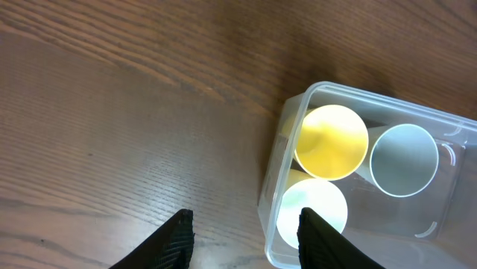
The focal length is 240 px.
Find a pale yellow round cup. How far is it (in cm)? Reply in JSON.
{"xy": [332, 145], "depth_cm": 29.2}
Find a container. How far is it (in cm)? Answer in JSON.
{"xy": [413, 232], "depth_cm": 36.7}
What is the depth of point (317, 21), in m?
0.314
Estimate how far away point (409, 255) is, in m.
0.371
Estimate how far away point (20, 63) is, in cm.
27.5
